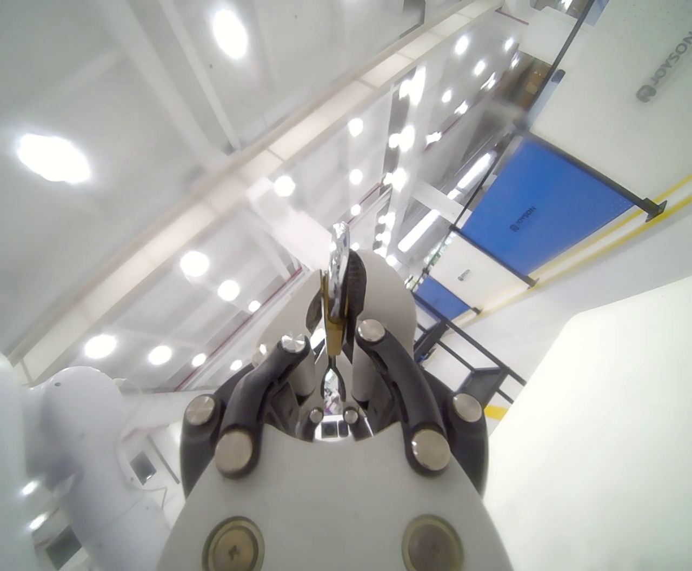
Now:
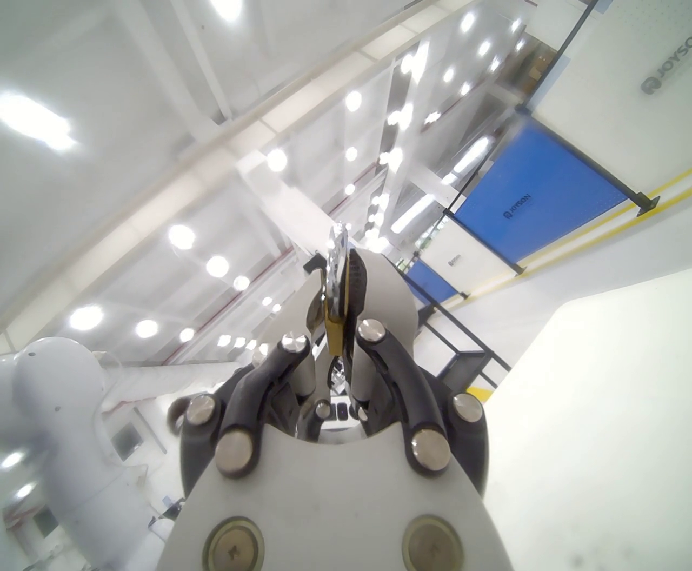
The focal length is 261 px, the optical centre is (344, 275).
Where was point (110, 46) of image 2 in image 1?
[125, 87]
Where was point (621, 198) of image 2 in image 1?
[627, 205]
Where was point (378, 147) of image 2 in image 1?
[382, 169]
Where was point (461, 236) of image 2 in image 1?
[469, 251]
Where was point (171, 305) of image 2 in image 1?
[184, 330]
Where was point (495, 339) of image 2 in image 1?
[510, 355]
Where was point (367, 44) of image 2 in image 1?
[366, 72]
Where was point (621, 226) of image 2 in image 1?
[630, 233]
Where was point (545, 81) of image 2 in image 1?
[541, 94]
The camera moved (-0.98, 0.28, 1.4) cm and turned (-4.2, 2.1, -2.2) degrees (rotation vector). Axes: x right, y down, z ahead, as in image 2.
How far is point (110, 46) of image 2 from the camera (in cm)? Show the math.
Match in image 1: (125, 87)
Lens distortion: too large to triangulate
Depth ≈ 145.8 cm
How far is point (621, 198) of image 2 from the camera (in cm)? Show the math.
Match in image 1: (627, 205)
Lens distortion: too large to triangulate
Depth ≈ 179.2 cm
